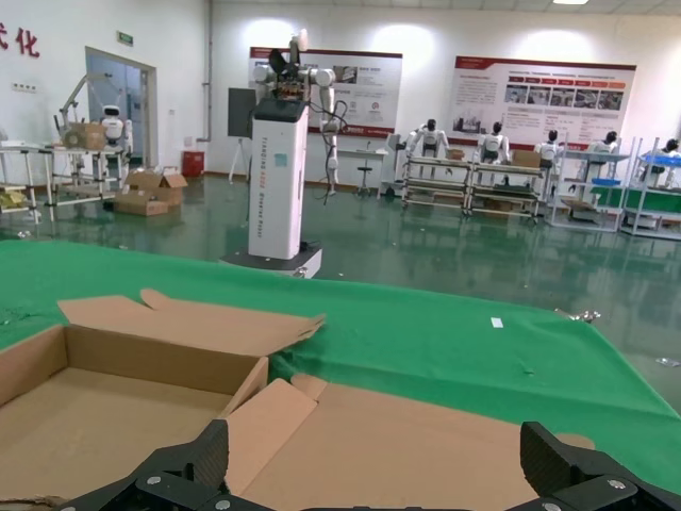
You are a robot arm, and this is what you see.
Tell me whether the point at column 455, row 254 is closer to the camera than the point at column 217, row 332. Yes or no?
No.
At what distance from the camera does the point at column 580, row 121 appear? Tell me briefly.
The point at column 580, row 121 is at a depth of 19.6 ft.
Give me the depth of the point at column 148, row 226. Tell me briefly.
The point at column 148, row 226 sits 14.0 ft from the camera.
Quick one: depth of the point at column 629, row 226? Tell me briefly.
From the lens, the point at column 629, row 226 is about 18.0 ft away.
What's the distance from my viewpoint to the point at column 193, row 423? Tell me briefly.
The camera sees the point at column 193, row 423 at a depth of 1.4 ft.
